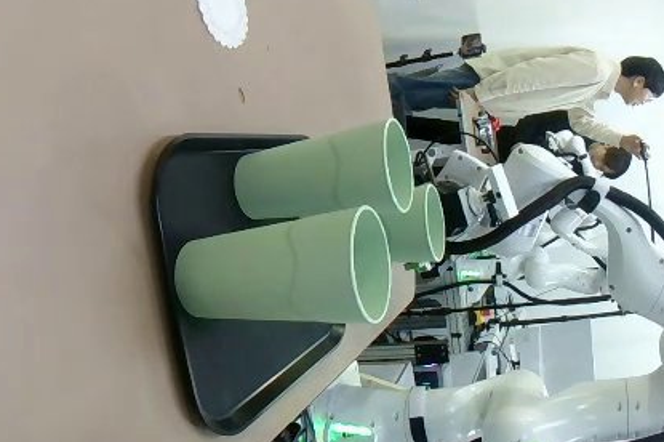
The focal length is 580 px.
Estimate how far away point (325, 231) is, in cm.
39.0
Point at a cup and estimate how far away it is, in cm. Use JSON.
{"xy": [354, 167], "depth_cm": 47.9}
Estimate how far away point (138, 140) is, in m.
0.423
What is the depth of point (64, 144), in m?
0.344
